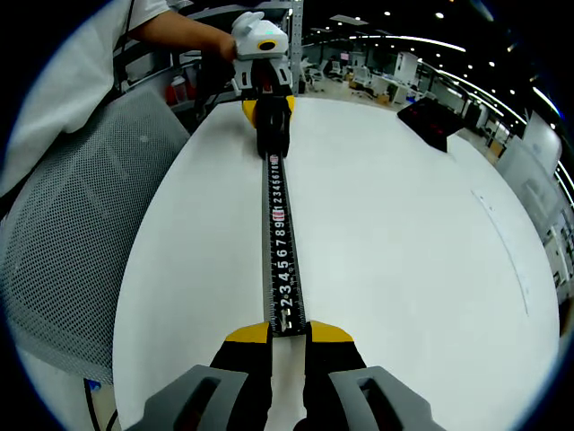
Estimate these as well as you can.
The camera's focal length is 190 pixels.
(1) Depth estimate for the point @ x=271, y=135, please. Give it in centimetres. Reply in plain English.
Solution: The distance from the camera to the point @ x=271, y=135 is 23.3 cm.
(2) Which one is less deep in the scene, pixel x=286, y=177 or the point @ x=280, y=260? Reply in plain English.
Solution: Measured from the camera, the closer of pixel x=286, y=177 and the point @ x=280, y=260 is the point @ x=280, y=260.
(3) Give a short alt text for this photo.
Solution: Measuring tape stretched across a white table
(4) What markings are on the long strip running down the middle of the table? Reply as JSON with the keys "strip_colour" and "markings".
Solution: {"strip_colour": "black", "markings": "white numbers and graduation lines"}
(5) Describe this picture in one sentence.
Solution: A gripper with yellow-tipped fingers holds one end of a black measuring tape stretched across a white table, while a person holds a white and yellow device at the far end.
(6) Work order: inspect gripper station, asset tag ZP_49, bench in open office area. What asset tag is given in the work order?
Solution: The asset tag is ZP_49.
